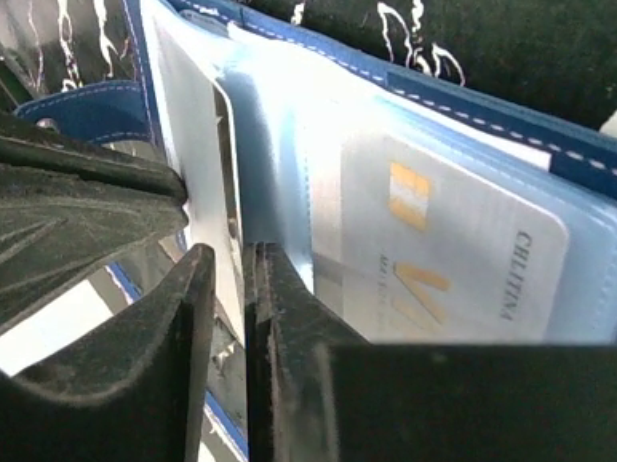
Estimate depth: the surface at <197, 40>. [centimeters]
around 14 centimeters
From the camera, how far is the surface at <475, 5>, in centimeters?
around 9 centimeters
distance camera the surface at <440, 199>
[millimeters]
around 104 millimeters
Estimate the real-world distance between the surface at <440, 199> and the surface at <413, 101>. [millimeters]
around 17 millimeters
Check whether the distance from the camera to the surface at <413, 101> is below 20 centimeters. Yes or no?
yes
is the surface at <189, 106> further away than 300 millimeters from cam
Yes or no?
no
